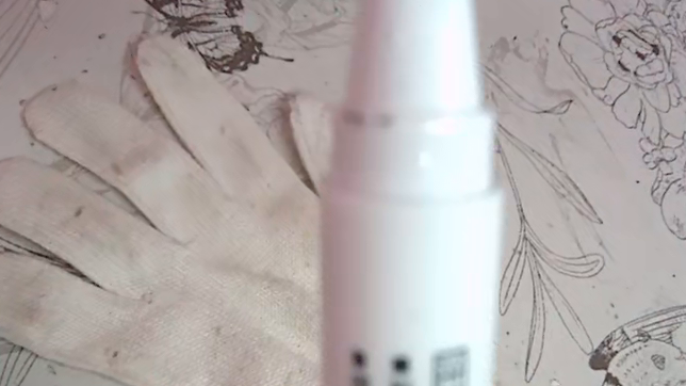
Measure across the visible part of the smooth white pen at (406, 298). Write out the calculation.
Physical span ≈ 1.2 cm
Edges: (322, 297), (496, 301)
Apparent span = √((496 - 322)² + (301 - 297)²) = 174 px
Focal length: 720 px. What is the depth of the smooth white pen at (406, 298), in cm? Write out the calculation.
Distance = focal length × physical span / apparent span = 720 × 1.2 / 174 = 5.0 cm
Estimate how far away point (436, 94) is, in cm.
4.7
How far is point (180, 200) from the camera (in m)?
0.275
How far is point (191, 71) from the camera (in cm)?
29.9
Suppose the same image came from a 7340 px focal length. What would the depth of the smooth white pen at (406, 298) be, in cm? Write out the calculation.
Distance = focal length × physical span / apparent span = 7340 × 1.2 / 174 = 50.6 cm
